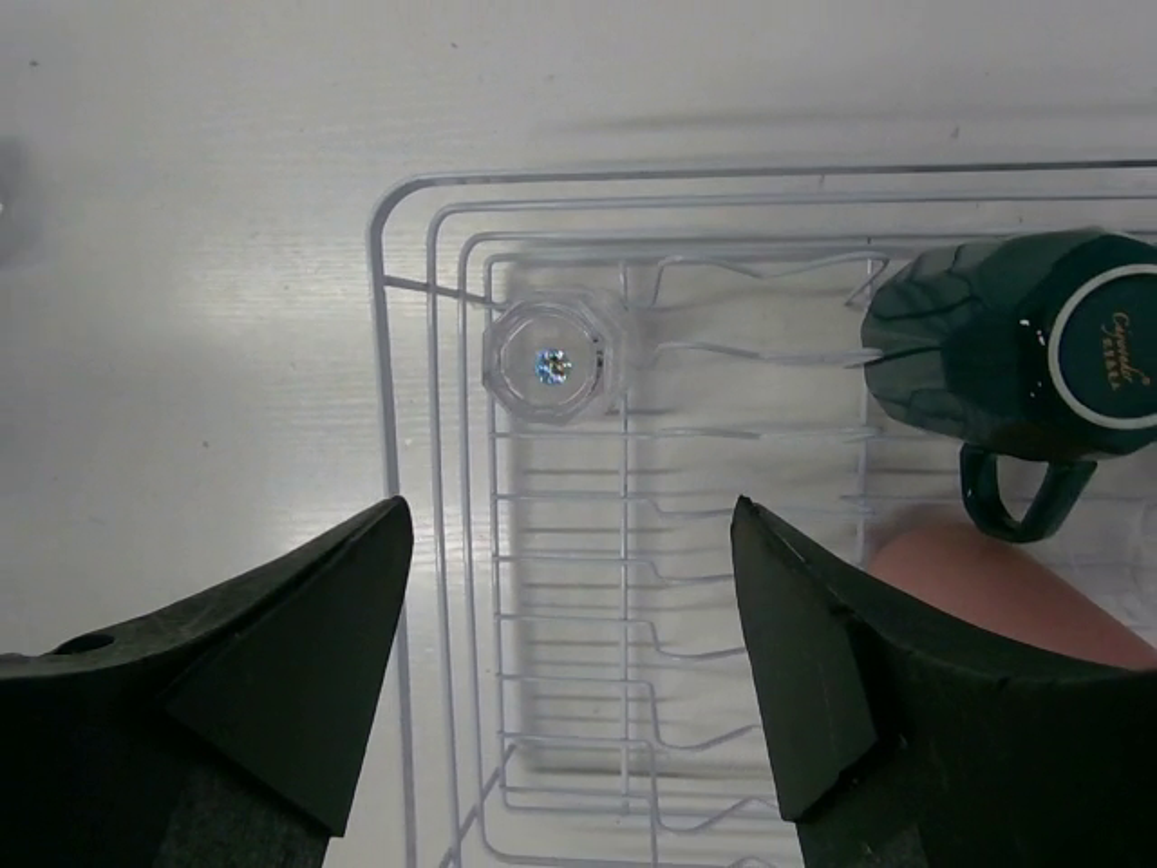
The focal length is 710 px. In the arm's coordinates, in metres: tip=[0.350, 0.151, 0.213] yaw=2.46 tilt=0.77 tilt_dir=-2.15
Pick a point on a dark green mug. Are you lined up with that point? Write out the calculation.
Dark green mug: at (1018, 342)
Where the gripper would land if it went straight down: (624, 422)
Gap right in the image ≈ 0.123 m
Gap up in the image ≈ 0.038 m
Image right, in the arm's axes = (cos(yaw), sin(yaw)) = (cos(2.46), sin(2.46)) = (-0.777, 0.630)
Image up, in the arm's axes = (-sin(yaw), cos(yaw)) = (-0.630, -0.777)
Move = gap right × image right + gap up × image up = 0.123 × (-0.777, 0.630) + 0.038 × (-0.630, -0.777) = (-0.120, 0.048) m
Goal = tip + move = (0.350, 0.151) + (-0.120, 0.048) = (0.230, 0.199) m
Length of the move = √((-0.120)² + 0.048²) = 0.129 m
Lined up (within 0.02 m)? 0.129 ≥ 0.02, so no
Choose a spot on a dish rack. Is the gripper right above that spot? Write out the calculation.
Dish rack: at (584, 733)
Where the gripper would land if it went straight down: (624, 422)
Gap right in the image ≈ -0.020 m
Gap up in the image ≈ -0.164 m
Image right, in the arm's axes = (cos(yaw), sin(yaw)) = (cos(2.46), sin(2.46)) = (-0.777, 0.630)
Image up, in the arm's axes = (-sin(yaw), cos(yaw)) = (-0.630, -0.777)
Move = gap right × image right + gap up × image up = -0.020 × (-0.777, 0.630) + (-0.164) × (-0.630, -0.777) = (0.119, 0.115) m
Goal = tip + move = (0.350, 0.151) + (0.119, 0.115) = (0.469, 0.266) m
Length of the move = √(0.119² + 0.115²) = 0.165 m
Lined up (within 0.02 m)? 0.165 ≥ 0.02, so no
